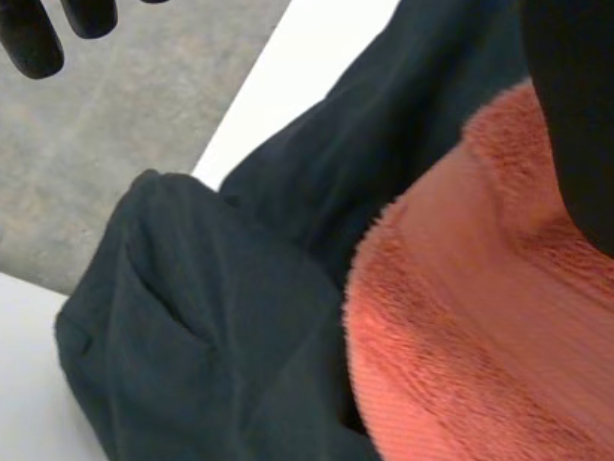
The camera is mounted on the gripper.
1. Would you say the surface at (48, 373) lies more than 1.1 metres from where the camera is?
a: Yes b: No
b
2. Would you say the dark cloth located at (221, 396) lies more than 0.2 metres from where the camera is?
a: No b: Yes
b
3. Would you say the surface at (94, 428) lies more than 0.47 metres from where the camera is?
a: Yes b: No
b
4. Would you say the surface at (23, 136) lies more than 1 metre from where the camera is?
a: Yes b: No
b
5. Would you say the surface at (69, 39) lies more than 0.29 metres from where the camera is?
a: Yes b: No
a
6. Would you say the surface at (248, 370) lies more than 0.5 metres from where the camera is?
a: No b: Yes
a
7. I'd like the distance from the camera to the surface at (127, 6).
a: 0.15 metres b: 0.51 metres c: 0.28 metres d: 0.93 metres
b
